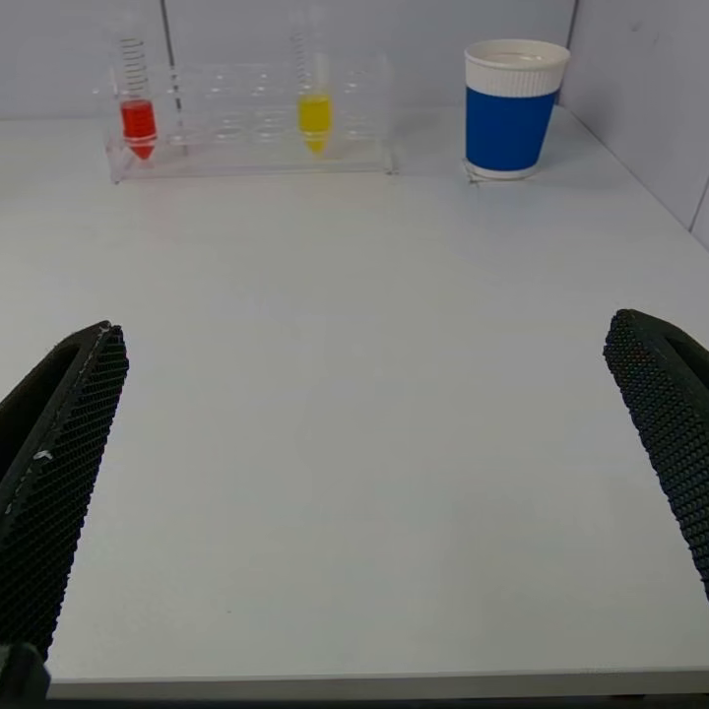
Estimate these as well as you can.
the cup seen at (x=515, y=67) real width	6.2 cm
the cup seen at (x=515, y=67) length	11.1 cm
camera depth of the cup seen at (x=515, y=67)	45.6 cm
